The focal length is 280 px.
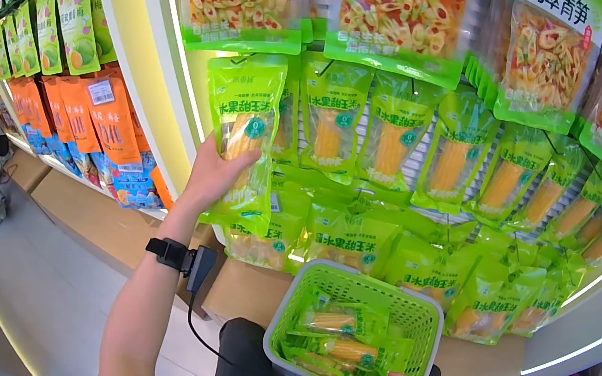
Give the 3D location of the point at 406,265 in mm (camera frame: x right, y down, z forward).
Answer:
(248, 179, 612)

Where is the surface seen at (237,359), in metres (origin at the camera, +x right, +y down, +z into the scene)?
(-0.135, 0.386, 0.540)

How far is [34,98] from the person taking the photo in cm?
63.6

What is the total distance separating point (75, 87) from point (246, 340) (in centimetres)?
78.1

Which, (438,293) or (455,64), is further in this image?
(438,293)

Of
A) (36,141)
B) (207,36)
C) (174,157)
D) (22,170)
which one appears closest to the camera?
(207,36)

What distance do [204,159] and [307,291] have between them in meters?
0.500

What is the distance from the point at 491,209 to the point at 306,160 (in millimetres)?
426

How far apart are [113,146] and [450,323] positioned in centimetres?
100.7

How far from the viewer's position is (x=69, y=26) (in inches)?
14.44

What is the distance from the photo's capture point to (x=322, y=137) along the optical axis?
1.775 ft

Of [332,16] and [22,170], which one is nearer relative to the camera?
[332,16]

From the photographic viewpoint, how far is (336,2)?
31.0cm

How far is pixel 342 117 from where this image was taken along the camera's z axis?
492 mm

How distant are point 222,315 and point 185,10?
83.1 centimetres

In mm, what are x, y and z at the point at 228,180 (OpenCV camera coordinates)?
(-101, -11, 388)

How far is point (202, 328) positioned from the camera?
1.028m

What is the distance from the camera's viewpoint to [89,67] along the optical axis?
42.4cm

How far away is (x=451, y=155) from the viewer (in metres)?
0.464

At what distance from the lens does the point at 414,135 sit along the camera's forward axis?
1.539 ft

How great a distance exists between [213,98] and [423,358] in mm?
713

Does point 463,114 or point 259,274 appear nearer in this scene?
point 463,114

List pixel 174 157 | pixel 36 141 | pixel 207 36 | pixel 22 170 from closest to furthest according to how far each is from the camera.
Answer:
pixel 207 36 → pixel 174 157 → pixel 36 141 → pixel 22 170
